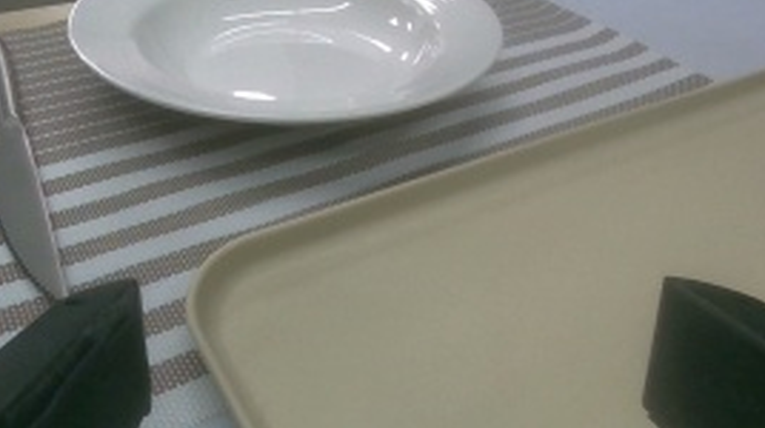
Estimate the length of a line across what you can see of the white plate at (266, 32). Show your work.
Real size ≈ 20.3 cm
Opposite edges: (69, 32), (500, 32)
Size in pixels = 500 − 69 = 431 px
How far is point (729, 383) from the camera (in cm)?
7.8
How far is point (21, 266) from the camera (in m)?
0.22
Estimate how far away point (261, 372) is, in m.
0.19
